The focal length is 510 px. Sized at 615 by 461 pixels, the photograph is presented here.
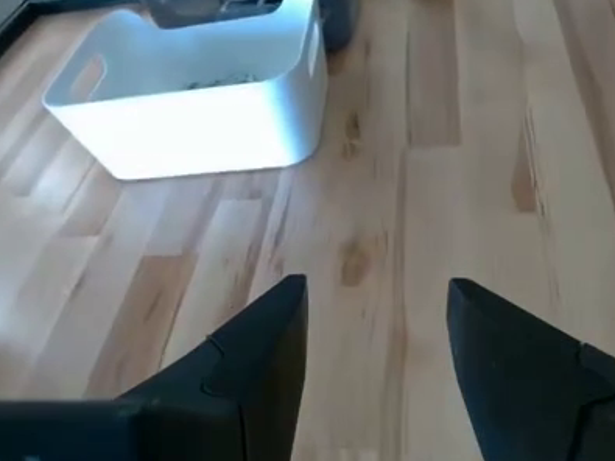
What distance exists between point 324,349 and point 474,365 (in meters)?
0.20

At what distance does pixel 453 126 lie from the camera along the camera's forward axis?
0.37 meters

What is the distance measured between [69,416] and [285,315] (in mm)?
50

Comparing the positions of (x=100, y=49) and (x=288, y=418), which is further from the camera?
(x=100, y=49)

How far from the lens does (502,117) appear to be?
0.36 m

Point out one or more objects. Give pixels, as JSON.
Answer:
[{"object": "bin", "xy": [195, 91]}]

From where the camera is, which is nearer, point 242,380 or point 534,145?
point 242,380

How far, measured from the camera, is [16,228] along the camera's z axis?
413 mm

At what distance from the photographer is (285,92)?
330 mm

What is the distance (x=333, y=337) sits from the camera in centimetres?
28.7

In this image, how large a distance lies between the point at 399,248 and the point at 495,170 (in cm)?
9.0

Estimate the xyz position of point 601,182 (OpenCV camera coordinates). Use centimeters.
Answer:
(18.8, -3.0, 30.7)

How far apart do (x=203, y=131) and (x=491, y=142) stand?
20.6 centimetres

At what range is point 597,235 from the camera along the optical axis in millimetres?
285

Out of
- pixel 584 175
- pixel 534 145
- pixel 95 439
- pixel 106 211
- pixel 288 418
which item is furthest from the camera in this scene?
pixel 106 211

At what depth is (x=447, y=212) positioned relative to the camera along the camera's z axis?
0.32 m

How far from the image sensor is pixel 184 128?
364mm

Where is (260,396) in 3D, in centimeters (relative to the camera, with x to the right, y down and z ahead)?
(-0.6, 2.1, 6.5)
